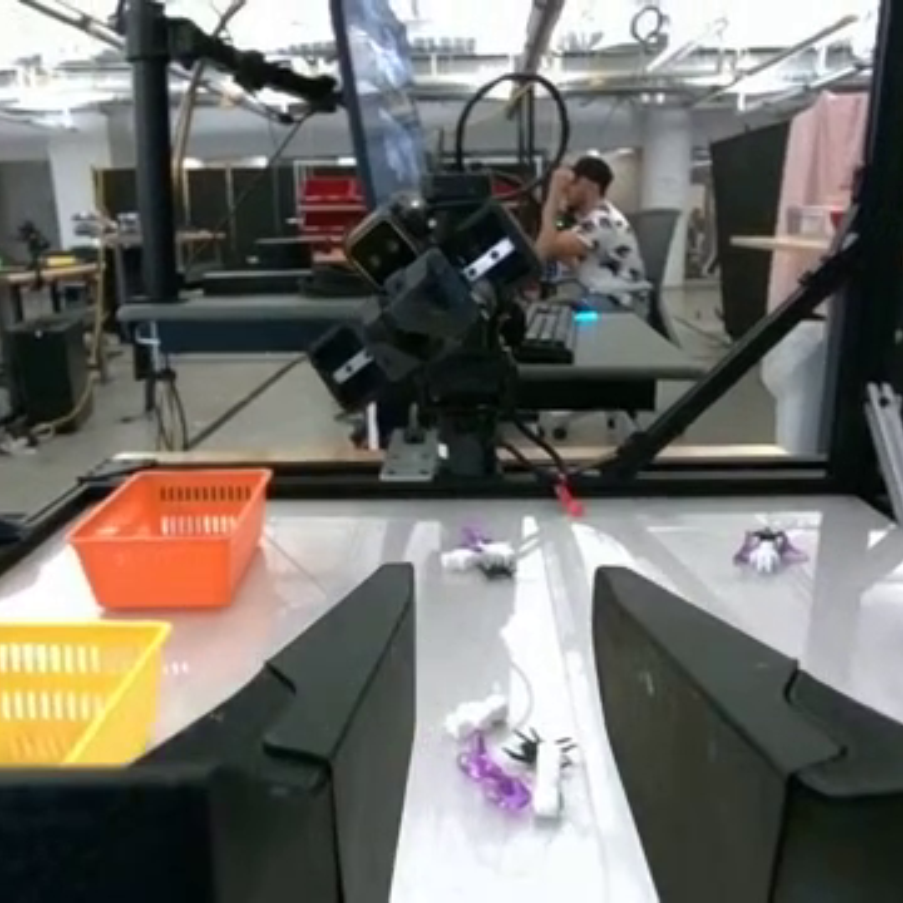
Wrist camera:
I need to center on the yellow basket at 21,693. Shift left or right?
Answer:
left
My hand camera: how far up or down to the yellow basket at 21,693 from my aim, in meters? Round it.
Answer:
down 0.20
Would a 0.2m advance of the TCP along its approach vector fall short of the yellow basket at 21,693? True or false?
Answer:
true
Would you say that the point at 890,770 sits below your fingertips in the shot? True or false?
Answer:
true
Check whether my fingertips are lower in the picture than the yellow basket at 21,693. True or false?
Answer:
false
